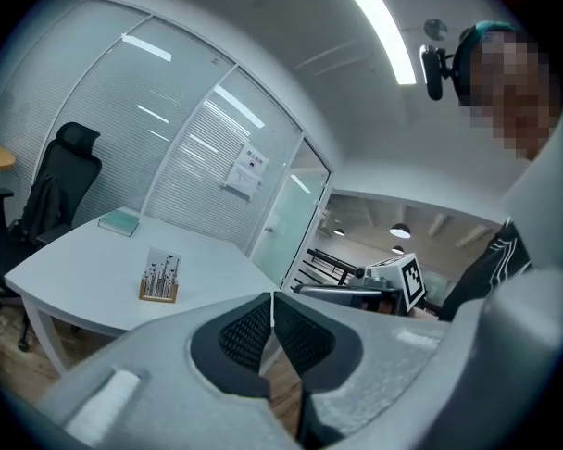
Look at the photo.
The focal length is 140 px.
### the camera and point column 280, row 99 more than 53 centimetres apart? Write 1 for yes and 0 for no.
1

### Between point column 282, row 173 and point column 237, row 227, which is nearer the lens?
point column 237, row 227

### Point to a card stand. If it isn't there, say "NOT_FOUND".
column 158, row 277

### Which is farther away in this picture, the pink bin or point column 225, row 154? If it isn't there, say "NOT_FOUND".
NOT_FOUND

